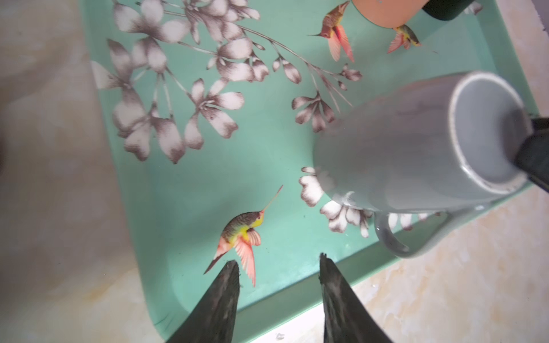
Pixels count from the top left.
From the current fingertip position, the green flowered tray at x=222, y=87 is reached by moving 1.9 in to the left, 2.7 in up and 4.5 in forward.
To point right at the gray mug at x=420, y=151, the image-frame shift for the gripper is up.
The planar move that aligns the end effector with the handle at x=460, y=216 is 3.9 in to the right and 0.7 in up.
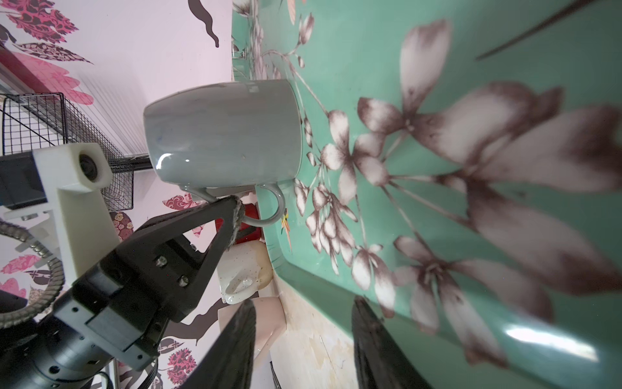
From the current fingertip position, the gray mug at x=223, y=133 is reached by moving 2.2 in to the left, 2.1 in up and 3.4 in forward.
